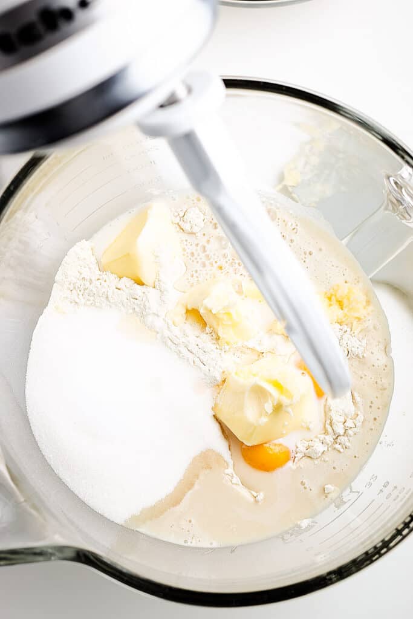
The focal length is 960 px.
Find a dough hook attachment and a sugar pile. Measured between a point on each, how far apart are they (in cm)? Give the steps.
Dough hook attachment: at (248, 223), depth ≈ 32.8 cm
Sugar pile: at (115, 392), depth ≈ 49.9 cm
Difference in the image plane ≈ 9.5 cm
Depth difference = 49.9 − 32.8 = 17.1 cm
Distance = √(difference in the image plane² + depth difference²) = √(9.5² + 17.1²) = 19.6 cm
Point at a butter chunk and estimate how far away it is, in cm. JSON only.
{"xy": [266, 401], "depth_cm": 46.8}
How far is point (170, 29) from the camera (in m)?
0.300
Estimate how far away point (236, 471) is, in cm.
49.3
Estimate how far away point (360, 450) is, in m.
0.504
